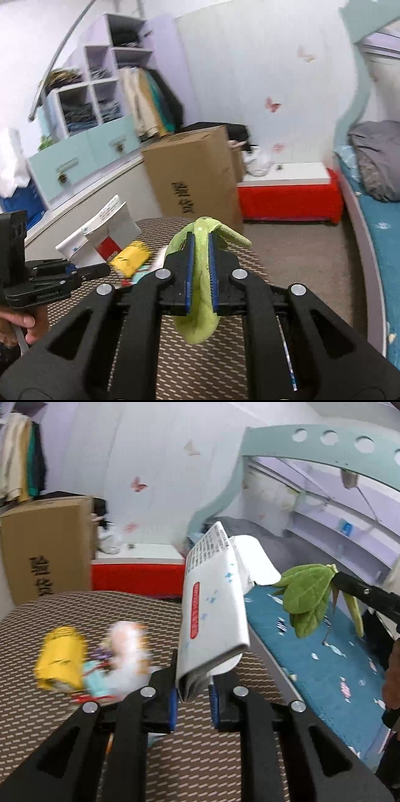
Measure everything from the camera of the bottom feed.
depth reading for the flattened white carton @ 215,611 - 3.3 inches
the leaves @ 308,596 observed depth - 6.7 inches
the tall cardboard box @ 46,550–the yellow packet @ 63,661 distance - 28.5 inches
camera proximity the yellow packet @ 63,661 vs the tall cardboard box @ 46,550 - the yellow packet
the flattened white carton @ 215,611–the spot at pixel 218,651 distance - 0.7 inches
lens-to-blue sheet @ 329,663 distance - 31.0 inches
distance camera to the spot at pixel 221,446 - 46.2 inches
